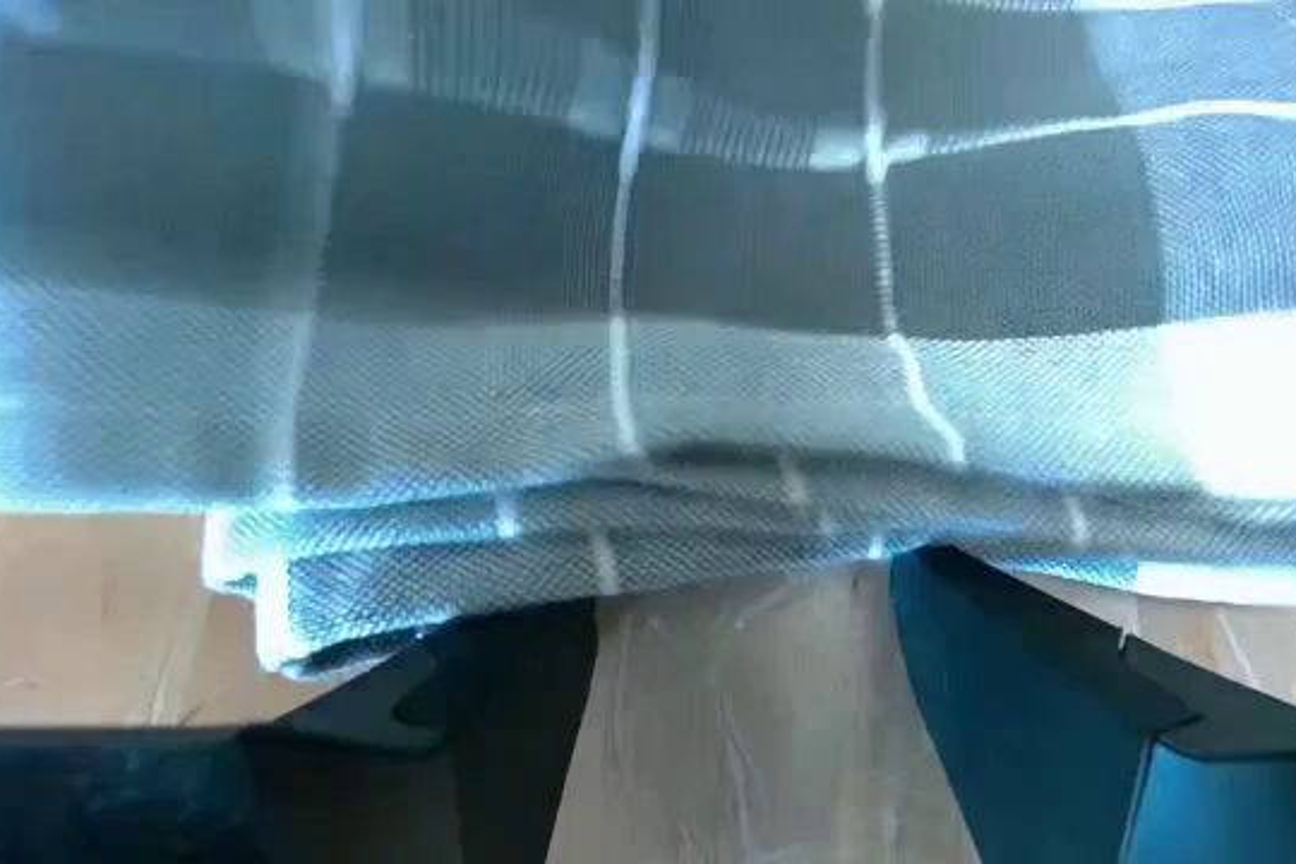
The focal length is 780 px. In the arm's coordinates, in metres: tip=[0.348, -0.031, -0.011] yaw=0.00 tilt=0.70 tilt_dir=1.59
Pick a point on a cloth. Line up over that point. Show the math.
Cloth: pixel (558, 298)
Spot straight below the gripper: (755, 575)
Offset right in the image ≈ -0.025 m
Offset up in the image ≈ 0.032 m
Image right, in the arm's axes = (cos(yaw), sin(yaw)) = (cos(0.00), sin(0.00)) = (1.000, 0.000)
Image up, in the arm's axes = (-sin(yaw), cos(yaw)) = (0.000, 1.000)
Move = offset right · image right + offset up · image up = -0.025 · (1.000, 0.000) + 0.032 · (0.000, 1.000) = (-0.025, 0.032) m
Goal = tip + move = (0.348, -0.031) + (-0.025, 0.032) = (0.323, 0.001) m
Distance to move = √((-0.025)² + 0.032²) = 0.041 m
Lined up already (within 0.02 m)? 0.041 ≥ 0.02, so no
